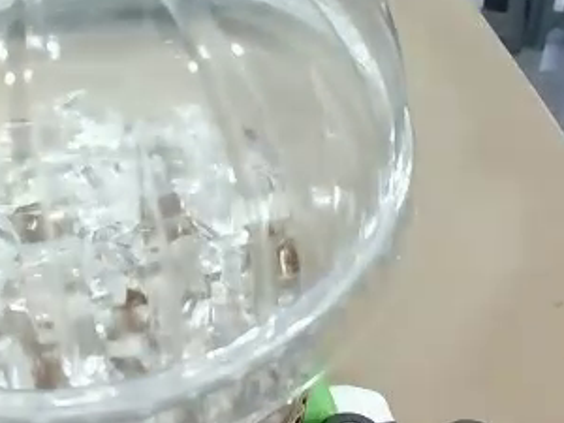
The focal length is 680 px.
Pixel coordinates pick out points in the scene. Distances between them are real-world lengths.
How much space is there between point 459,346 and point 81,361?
0.614ft

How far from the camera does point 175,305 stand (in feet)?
0.246

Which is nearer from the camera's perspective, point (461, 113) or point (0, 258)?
point (0, 258)

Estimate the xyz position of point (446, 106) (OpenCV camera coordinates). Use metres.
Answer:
(0.084, -0.052, 0.335)

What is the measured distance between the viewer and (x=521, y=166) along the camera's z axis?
0.303 meters

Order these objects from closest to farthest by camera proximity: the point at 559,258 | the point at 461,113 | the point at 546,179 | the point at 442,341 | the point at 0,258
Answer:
the point at 0,258 → the point at 442,341 → the point at 559,258 → the point at 546,179 → the point at 461,113

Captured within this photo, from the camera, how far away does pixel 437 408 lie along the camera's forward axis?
0.218 meters

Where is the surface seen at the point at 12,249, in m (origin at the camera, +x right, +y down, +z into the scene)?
(-0.030, 0.005, 0.072)

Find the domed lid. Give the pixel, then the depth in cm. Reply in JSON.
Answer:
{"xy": [85, 140], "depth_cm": 7.5}

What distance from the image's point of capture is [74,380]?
7.2 cm

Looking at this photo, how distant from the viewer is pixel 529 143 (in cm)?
31.4

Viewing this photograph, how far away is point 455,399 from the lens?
0.722ft

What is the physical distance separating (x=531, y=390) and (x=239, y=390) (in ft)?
0.571

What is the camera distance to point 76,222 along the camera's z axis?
0.074 metres

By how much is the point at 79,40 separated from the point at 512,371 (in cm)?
19.8

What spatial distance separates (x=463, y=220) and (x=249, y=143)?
0.214 metres

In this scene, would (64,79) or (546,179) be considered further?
(546,179)

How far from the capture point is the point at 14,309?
0.071m
